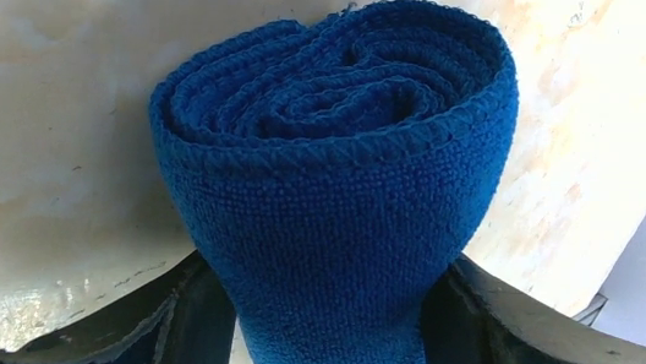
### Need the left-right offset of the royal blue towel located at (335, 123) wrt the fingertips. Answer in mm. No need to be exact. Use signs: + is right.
2

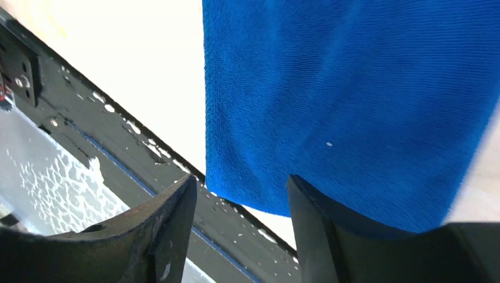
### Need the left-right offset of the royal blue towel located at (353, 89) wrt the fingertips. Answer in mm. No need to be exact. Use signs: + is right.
57

